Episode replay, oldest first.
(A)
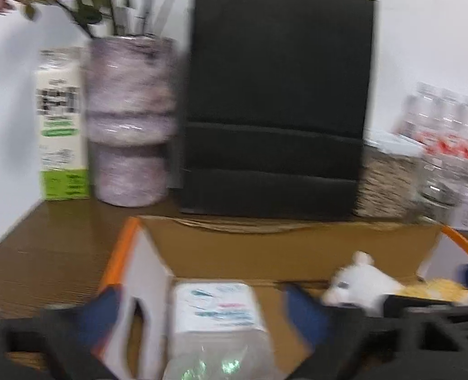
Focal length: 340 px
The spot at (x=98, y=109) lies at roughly 0.416 m from the camera.
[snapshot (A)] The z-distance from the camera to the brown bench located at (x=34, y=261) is 0.325 m.
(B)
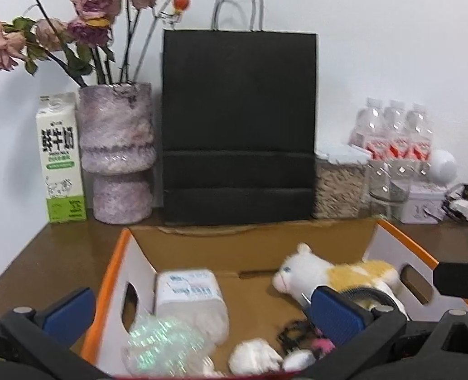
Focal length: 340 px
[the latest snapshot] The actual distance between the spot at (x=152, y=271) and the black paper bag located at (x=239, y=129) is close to 0.268 m.
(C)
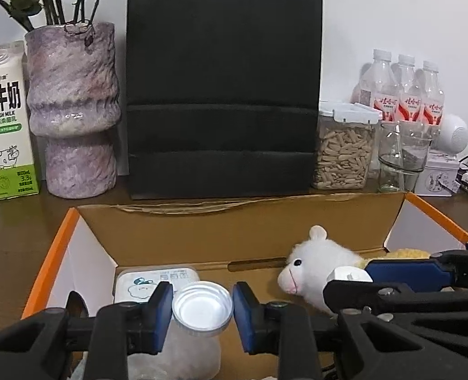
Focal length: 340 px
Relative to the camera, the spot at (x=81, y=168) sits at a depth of 0.428 m.
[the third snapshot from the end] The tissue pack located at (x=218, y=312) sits 0.221 m from the camera.
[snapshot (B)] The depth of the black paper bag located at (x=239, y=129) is 0.541 m.
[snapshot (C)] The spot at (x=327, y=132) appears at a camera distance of 0.470 m.
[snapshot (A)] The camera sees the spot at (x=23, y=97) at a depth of 0.511 m.
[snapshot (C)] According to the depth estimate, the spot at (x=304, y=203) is 0.304 m from the camera.
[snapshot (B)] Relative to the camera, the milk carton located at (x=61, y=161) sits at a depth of 0.537 m.
